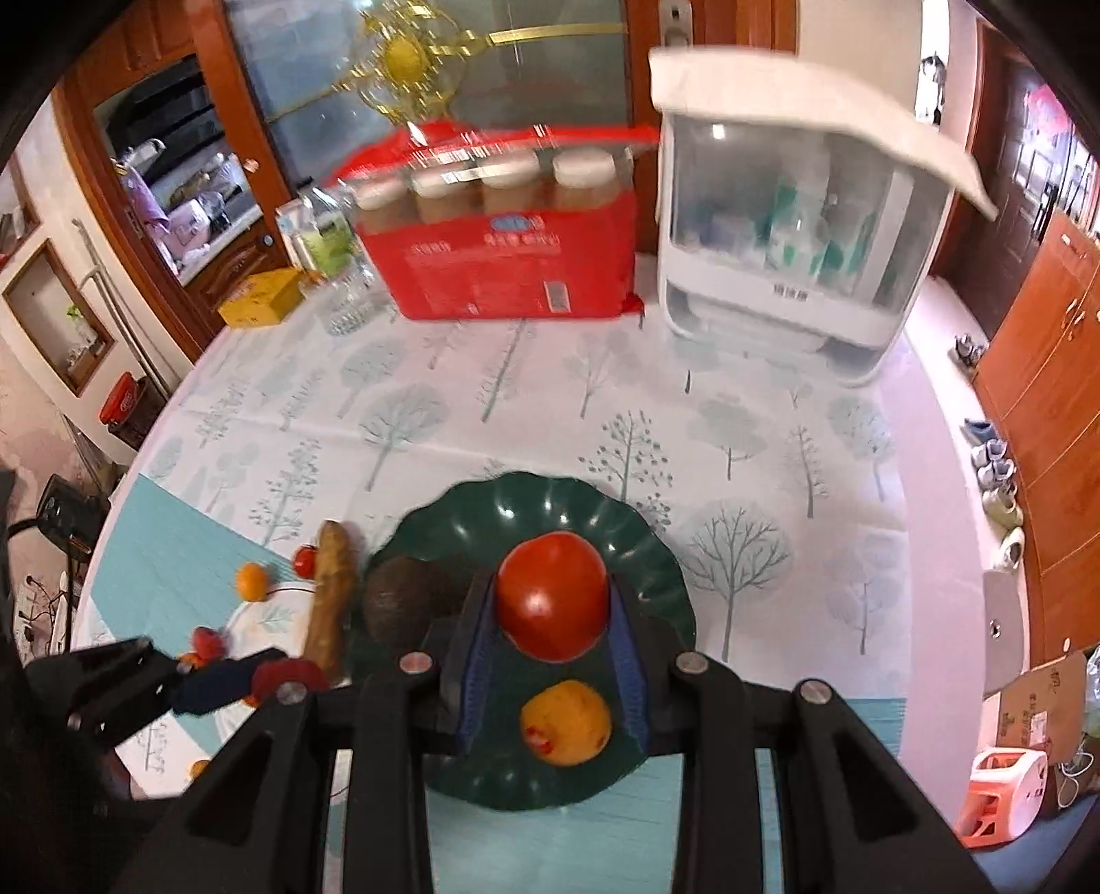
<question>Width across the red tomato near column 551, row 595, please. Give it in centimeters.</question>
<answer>Approximately 3.1cm</answer>
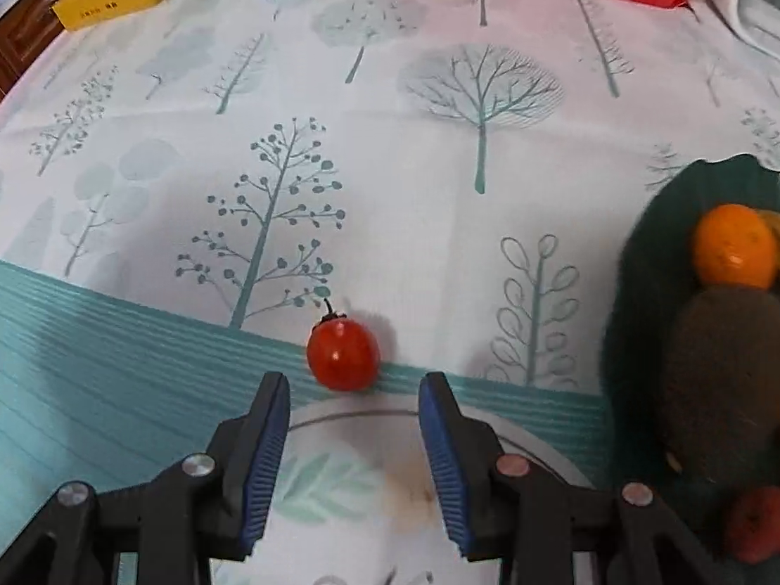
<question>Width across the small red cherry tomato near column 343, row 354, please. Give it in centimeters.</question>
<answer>Approximately 2.9cm</answer>
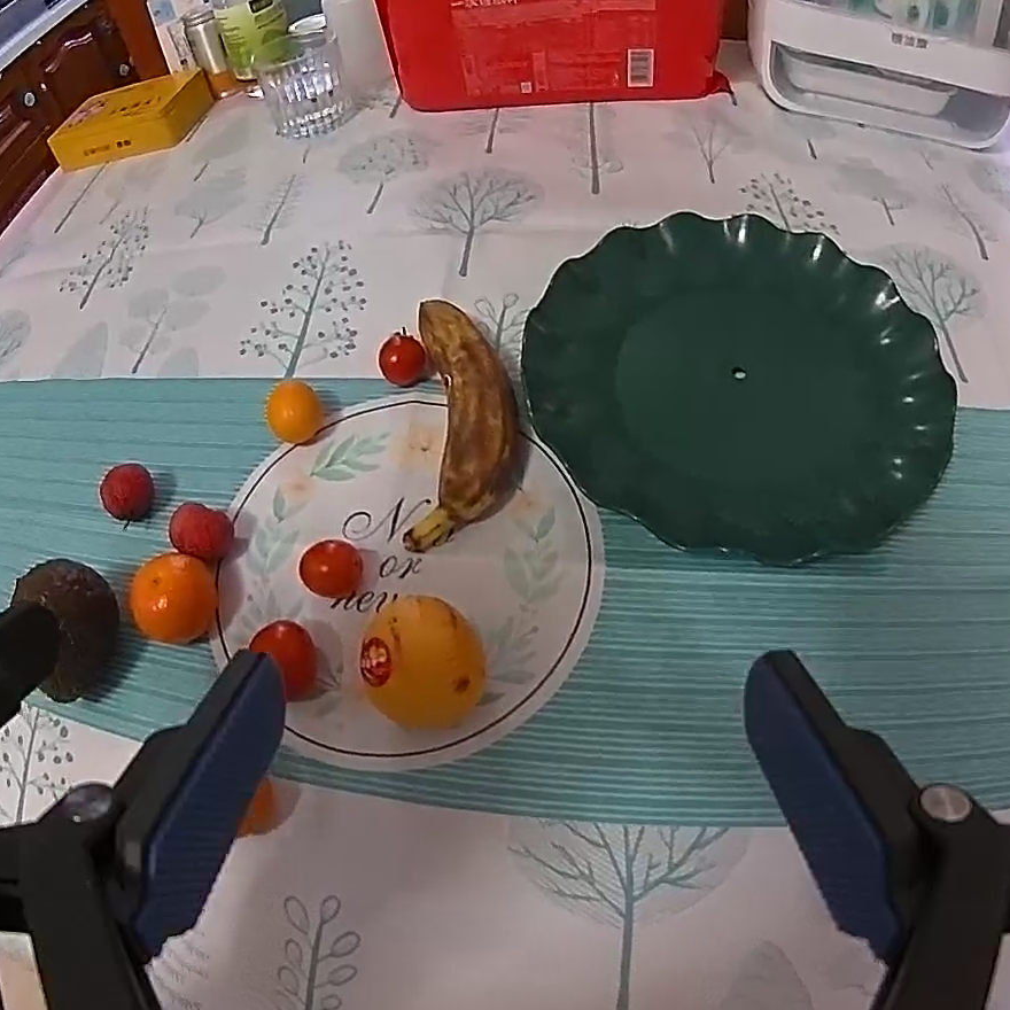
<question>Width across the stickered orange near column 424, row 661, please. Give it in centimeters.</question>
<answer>Approximately 5.1cm</answer>
